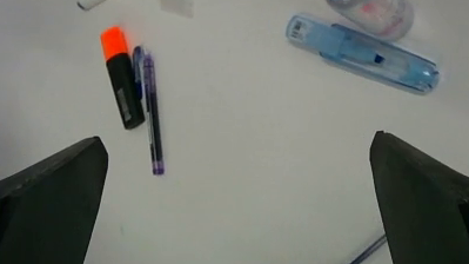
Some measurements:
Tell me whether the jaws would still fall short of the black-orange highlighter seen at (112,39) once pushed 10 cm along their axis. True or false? True.
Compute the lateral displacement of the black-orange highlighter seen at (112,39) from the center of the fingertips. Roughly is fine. 14 cm to the left.
